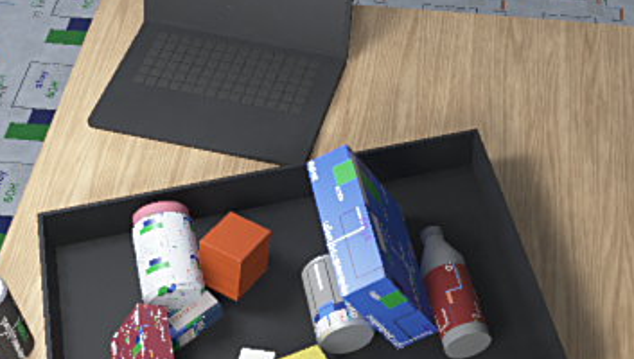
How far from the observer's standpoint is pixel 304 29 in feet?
5.622

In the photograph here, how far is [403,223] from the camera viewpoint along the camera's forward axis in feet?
4.872

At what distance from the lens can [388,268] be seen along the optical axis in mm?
1294

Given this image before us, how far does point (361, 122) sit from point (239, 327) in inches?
15.10

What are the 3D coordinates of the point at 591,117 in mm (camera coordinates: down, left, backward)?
(-95, -417, -1627)

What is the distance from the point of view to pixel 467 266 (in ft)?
4.831

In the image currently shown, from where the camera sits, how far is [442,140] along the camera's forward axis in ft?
5.003

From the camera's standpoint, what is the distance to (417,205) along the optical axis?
1541mm

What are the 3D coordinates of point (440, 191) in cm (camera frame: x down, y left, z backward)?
(1.7, -17.7, -155.4)

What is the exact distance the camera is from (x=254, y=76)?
66.96 inches

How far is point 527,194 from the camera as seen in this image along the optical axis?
60.81 inches

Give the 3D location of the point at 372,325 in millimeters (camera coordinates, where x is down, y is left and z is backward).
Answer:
(183, -70, -1367)

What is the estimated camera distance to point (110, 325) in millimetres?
1453
